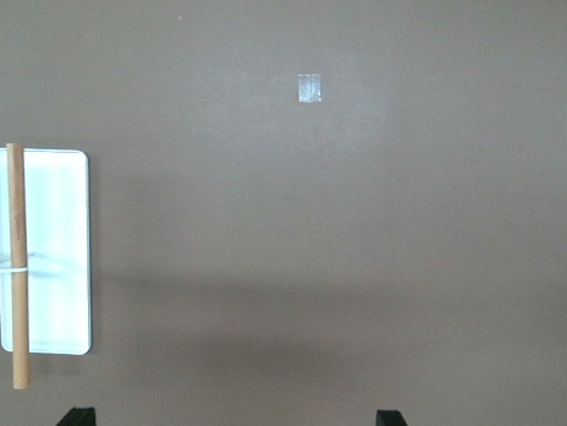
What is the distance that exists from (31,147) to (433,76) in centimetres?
46.3

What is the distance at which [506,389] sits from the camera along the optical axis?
1.838ft

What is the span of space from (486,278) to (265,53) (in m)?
0.360

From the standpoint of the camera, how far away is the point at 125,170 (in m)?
0.542

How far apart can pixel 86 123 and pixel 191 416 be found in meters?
0.369

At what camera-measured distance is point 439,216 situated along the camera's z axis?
0.547m

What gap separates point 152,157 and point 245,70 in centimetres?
14.3

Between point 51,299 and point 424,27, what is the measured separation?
52.6 centimetres

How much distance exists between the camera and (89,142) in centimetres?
54.0

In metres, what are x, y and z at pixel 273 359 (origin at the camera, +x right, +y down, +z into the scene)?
(-0.013, 0.175, 0.556)

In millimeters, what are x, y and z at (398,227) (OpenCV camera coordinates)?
(132, 17, 548)

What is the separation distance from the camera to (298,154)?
0.542 meters

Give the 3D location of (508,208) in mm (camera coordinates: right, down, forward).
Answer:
(257, -4, 547)

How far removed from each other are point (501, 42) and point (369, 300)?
1.053 feet

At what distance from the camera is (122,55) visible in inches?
21.01

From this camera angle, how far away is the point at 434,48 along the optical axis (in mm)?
536

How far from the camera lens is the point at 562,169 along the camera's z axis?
545 mm

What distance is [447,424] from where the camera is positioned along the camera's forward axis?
56.2 cm
